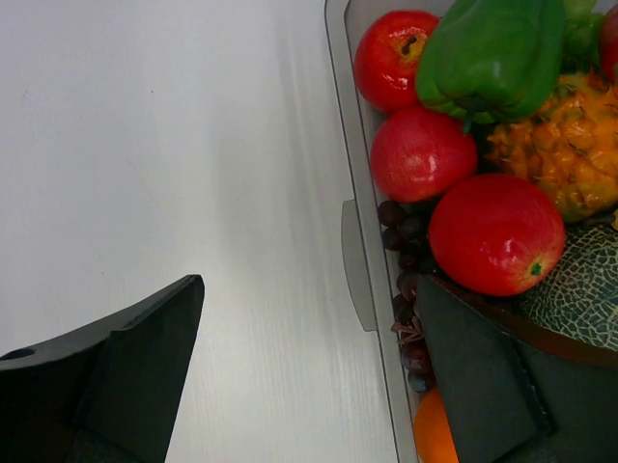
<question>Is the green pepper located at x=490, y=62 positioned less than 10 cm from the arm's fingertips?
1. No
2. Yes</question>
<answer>1.</answer>
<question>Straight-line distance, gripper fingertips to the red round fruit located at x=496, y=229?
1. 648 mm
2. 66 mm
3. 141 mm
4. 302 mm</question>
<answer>3.</answer>
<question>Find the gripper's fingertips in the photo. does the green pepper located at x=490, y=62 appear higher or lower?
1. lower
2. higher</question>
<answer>2.</answer>
